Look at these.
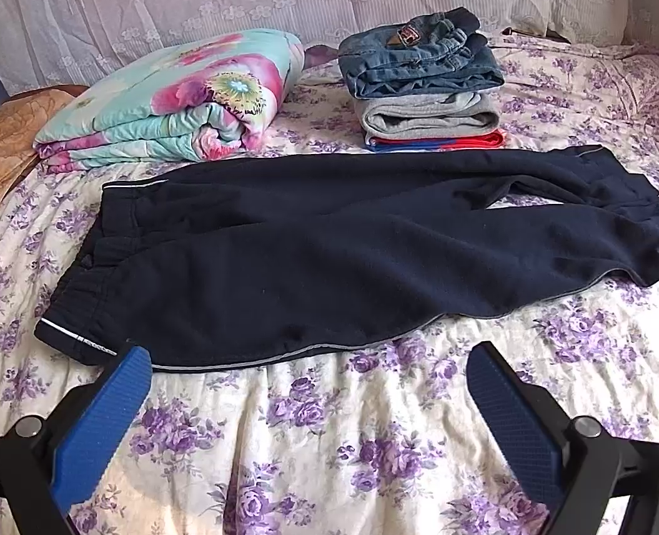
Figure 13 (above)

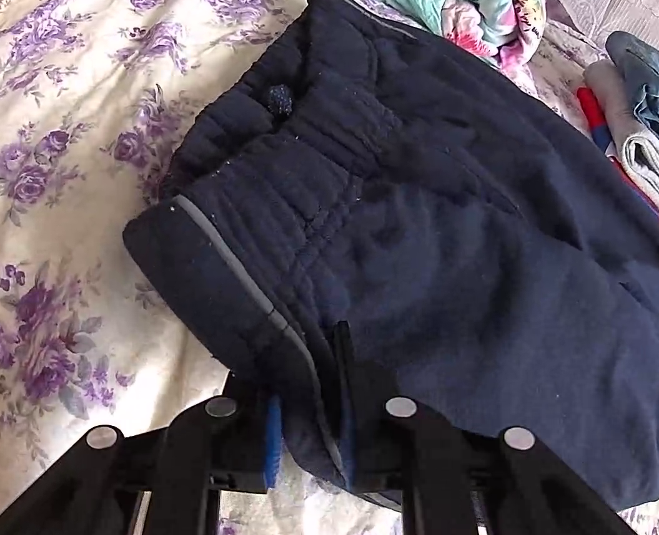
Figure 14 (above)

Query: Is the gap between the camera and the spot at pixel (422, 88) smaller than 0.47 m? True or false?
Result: true
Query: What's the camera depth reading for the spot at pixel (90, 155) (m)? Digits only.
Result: 0.132
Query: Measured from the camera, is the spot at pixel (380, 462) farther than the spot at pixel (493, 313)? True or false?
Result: false
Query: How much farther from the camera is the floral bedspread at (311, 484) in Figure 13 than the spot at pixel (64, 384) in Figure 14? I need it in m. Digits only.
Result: 0.107
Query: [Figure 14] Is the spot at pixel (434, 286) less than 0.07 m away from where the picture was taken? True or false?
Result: false
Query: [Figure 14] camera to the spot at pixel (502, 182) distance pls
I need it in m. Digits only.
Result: 0.200
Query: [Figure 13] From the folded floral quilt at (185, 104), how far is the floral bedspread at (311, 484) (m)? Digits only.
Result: 0.490
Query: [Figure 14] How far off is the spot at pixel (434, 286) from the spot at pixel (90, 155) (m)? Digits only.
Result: 0.147
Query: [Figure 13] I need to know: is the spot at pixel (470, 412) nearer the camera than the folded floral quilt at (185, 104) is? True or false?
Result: true
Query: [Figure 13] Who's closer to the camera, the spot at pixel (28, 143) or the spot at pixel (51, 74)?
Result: spot at pixel (28, 143)
